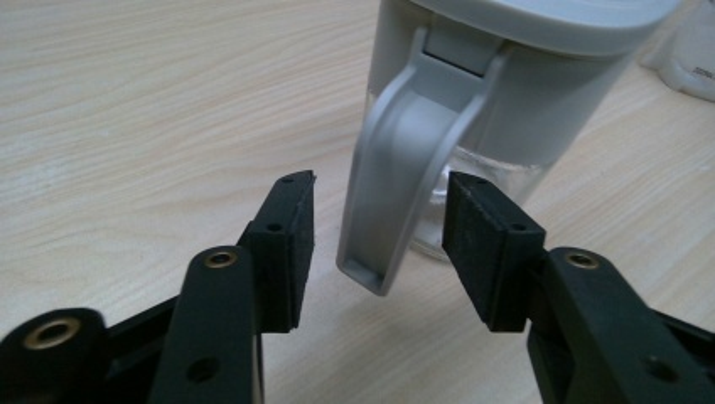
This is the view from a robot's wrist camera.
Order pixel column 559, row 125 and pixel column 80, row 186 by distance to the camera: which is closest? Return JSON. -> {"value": "pixel column 559, row 125"}
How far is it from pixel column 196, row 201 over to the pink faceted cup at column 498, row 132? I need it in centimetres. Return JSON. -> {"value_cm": null}
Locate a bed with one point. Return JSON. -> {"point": null}
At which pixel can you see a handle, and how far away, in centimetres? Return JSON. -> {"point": [405, 160], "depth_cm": 10.1}
